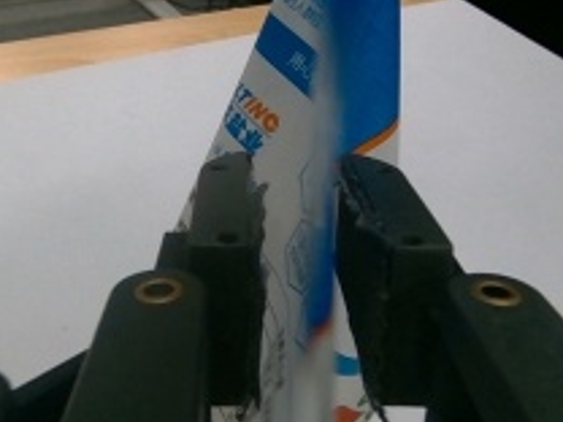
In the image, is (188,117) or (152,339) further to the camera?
(188,117)

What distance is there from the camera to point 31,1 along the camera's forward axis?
5.598 feet

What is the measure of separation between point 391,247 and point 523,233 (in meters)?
0.29

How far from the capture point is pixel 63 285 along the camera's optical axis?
231mm

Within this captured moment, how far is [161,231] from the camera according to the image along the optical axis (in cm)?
26.7

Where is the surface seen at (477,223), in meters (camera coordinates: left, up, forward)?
(-0.111, -0.007, 0.338)

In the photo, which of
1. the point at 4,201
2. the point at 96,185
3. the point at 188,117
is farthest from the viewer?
the point at 188,117

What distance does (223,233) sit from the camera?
0.269ft

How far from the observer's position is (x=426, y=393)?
7.8cm

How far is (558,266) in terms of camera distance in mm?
330

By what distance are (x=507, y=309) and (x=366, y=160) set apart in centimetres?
4.2

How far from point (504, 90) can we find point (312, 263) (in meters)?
0.43

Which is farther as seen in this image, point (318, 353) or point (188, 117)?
point (188, 117)

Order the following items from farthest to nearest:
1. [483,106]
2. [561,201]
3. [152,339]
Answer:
[483,106] → [561,201] → [152,339]

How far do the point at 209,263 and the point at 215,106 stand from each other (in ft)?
0.93

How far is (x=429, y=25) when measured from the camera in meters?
0.54

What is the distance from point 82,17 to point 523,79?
1523mm

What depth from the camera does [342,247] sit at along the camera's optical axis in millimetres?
93

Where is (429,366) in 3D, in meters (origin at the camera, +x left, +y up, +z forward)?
(-0.019, -0.020, 0.077)

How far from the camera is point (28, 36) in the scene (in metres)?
1.57

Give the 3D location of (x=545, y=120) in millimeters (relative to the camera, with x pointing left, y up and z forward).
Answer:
(-201, 69, 457)

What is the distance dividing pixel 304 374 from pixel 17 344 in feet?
0.52

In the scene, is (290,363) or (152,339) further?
(290,363)
